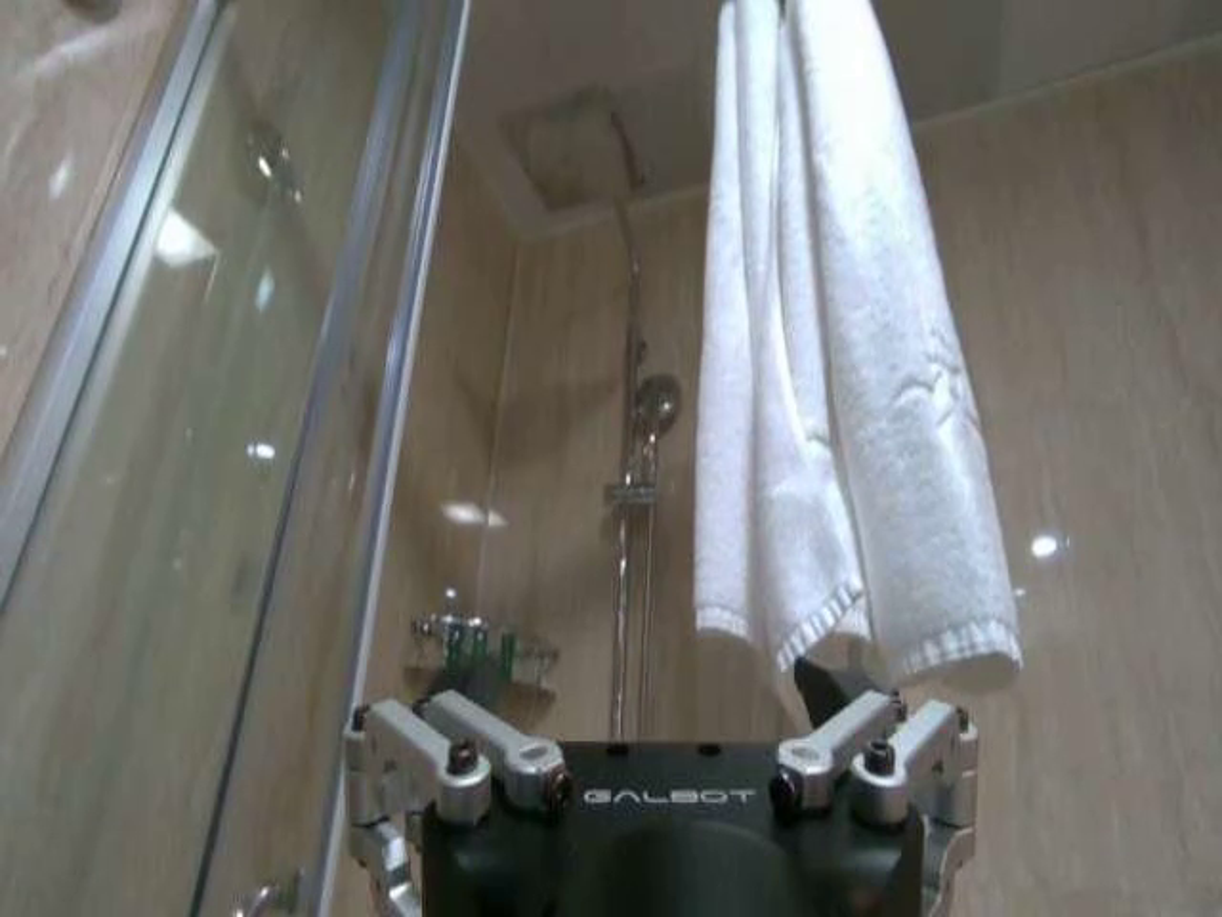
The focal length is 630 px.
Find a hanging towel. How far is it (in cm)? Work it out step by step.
Position in the image: (839, 365)
Opposite edges: (700, 374), (953, 326)
Size in pixels = √((953 − 700)² + (374 − 326)²) = 258 px
True size ≈ 22.2 cm
Depth = focal length × true size ÷ size in pixels = 630 × 22.2 ÷ 258 = 54.2 cm
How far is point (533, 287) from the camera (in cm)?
154.4
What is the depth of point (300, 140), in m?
0.917
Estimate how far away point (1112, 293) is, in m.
1.123
